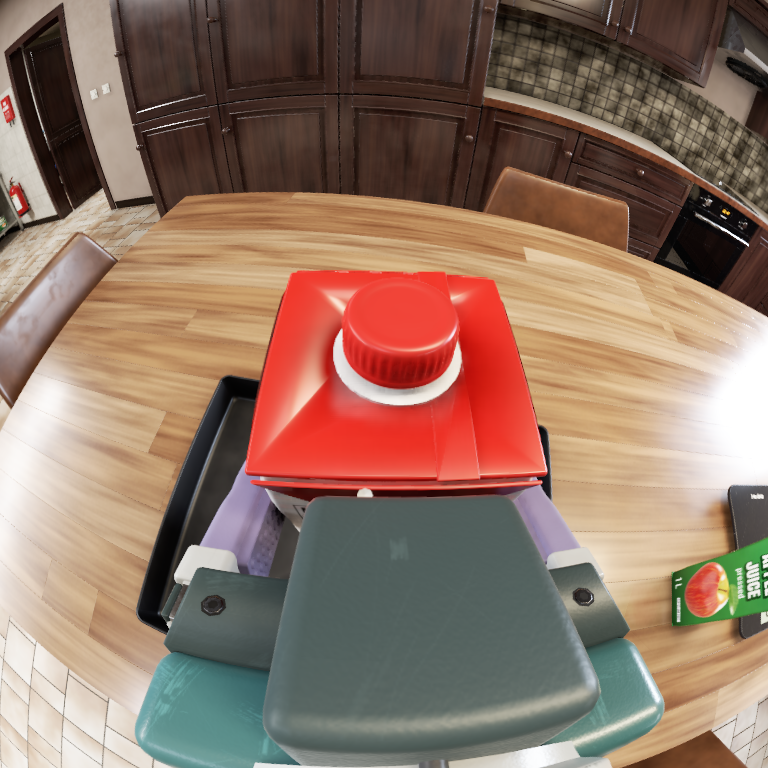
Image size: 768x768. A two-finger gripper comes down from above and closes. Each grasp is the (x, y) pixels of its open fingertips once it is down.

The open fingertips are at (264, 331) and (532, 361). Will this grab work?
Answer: Yes

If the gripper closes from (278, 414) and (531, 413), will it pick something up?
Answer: No

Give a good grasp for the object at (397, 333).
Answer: [[299, 336], [496, 358]]

